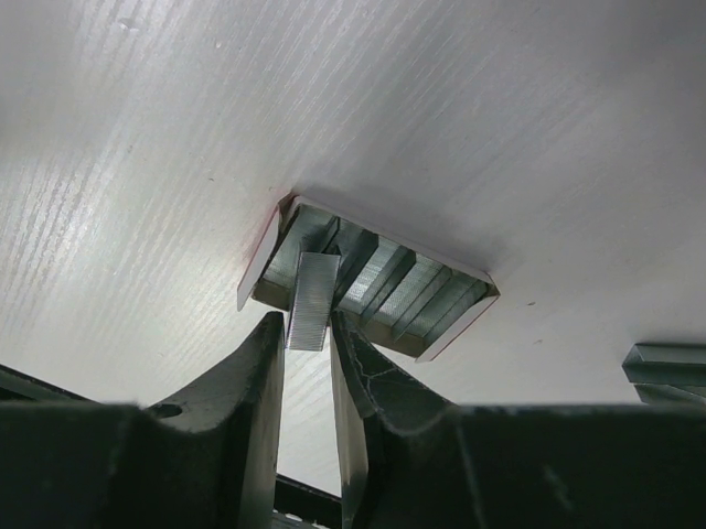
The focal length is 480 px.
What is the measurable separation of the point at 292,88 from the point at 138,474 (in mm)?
103

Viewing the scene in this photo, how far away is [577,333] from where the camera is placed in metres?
0.175

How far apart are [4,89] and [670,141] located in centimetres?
17.2

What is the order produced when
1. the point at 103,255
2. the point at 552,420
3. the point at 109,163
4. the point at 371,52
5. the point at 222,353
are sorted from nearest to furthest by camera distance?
the point at 552,420, the point at 371,52, the point at 109,163, the point at 103,255, the point at 222,353

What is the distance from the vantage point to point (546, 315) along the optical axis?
169mm

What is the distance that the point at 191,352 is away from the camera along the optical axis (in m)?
0.190

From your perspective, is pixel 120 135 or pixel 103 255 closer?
pixel 120 135

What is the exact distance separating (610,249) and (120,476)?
0.152m

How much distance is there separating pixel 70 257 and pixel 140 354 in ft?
0.179

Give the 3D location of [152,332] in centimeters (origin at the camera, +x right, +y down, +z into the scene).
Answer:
(-7.9, 2.7, 18.3)

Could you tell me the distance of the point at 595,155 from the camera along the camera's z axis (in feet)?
0.423

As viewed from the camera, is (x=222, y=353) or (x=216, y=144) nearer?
(x=216, y=144)

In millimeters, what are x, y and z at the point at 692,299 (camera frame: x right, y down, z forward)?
(108, 11, 162)

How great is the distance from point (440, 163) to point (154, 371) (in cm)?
14.9

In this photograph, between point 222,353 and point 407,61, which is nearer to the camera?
point 407,61

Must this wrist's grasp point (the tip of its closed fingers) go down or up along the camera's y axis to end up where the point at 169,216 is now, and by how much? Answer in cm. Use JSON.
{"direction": "up", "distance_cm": 3.2}

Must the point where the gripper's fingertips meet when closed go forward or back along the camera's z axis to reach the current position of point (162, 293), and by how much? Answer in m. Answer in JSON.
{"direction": "forward", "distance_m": 0.019}

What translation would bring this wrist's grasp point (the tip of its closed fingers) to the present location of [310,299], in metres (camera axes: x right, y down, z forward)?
(0.002, -0.007, -0.006)

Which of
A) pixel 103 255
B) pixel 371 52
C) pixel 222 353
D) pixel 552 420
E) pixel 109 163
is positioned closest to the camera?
pixel 552 420

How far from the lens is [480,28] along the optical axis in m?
0.108

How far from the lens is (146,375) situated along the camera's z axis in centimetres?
20.2

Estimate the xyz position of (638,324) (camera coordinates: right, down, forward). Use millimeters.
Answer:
(97, 21, 171)

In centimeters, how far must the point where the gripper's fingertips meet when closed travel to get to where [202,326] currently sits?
5.3

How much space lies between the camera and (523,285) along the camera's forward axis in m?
0.160

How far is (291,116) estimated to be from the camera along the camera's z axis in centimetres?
12.2

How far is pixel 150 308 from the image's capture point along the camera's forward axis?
17.3cm
